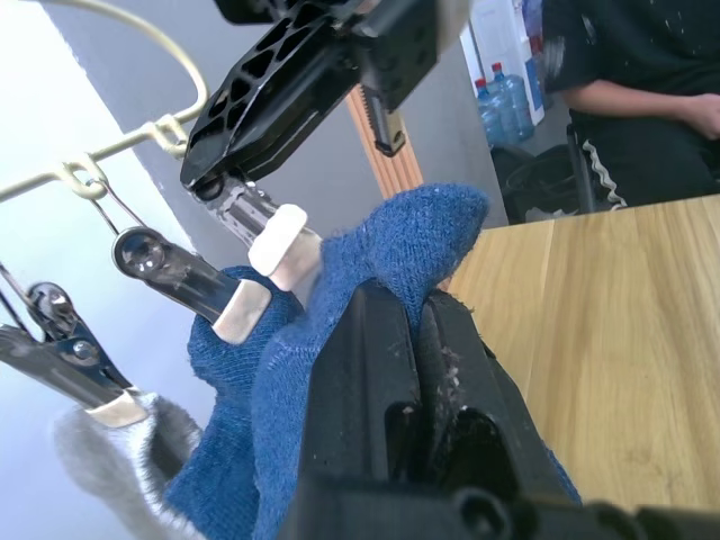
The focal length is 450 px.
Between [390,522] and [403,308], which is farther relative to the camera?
[403,308]

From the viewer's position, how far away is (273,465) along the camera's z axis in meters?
0.101

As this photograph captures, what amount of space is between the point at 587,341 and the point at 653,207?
0.612 ft

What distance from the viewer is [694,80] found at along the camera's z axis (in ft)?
2.852

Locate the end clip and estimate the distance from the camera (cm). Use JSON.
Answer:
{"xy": [276, 239], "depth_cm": 13.0}

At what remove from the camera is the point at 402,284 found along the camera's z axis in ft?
0.284

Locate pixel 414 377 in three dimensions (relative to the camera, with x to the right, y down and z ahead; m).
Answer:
(0.008, 0.016, 0.067)

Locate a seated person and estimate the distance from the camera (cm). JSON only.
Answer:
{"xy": [641, 57], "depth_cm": 88.4}

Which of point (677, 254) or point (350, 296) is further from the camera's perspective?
point (677, 254)

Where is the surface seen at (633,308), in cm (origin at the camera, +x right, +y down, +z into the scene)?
(23.3, 3.2, 36.8)

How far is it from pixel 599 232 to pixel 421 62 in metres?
0.411

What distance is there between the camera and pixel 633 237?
433 millimetres

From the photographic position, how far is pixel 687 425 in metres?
0.275

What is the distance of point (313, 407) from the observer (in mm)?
65

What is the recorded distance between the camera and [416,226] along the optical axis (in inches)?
3.62

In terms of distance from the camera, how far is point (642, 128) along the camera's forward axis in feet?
2.992

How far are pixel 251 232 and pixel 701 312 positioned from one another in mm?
356

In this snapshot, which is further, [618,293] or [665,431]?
[618,293]

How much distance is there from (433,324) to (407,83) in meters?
0.096
